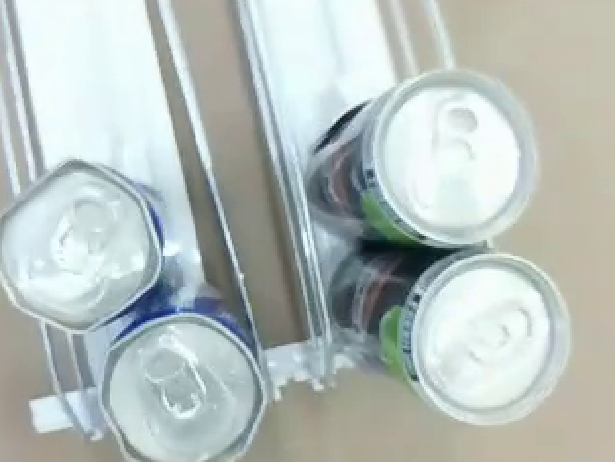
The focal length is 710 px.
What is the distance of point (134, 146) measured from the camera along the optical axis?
0.340m

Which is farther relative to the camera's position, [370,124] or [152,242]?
[370,124]

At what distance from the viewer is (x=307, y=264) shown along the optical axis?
35.2 cm

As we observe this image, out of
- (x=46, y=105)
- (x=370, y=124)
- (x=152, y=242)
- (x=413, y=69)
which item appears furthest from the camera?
(x=413, y=69)

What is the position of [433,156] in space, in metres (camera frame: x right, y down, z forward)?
(0.039, -0.023, 0.216)

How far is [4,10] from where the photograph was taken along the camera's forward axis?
0.336 meters

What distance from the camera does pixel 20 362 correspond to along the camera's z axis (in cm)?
33.3

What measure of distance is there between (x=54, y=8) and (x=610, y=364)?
36.0cm

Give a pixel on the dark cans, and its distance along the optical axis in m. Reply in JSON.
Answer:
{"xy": [480, 331], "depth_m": 0.217}

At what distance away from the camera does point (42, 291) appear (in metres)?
0.198

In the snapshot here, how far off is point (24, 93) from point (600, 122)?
31.3cm

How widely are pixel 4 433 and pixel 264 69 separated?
229mm

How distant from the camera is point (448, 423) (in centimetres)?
36.7

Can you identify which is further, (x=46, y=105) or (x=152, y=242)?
(x=46, y=105)

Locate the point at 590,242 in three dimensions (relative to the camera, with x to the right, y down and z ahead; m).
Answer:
(0.160, 0.003, 0.382)

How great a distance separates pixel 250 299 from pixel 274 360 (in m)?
0.033

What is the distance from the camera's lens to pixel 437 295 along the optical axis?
216mm

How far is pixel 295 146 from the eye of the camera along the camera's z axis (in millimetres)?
352

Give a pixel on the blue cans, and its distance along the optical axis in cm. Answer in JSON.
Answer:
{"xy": [179, 386], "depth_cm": 20.6}
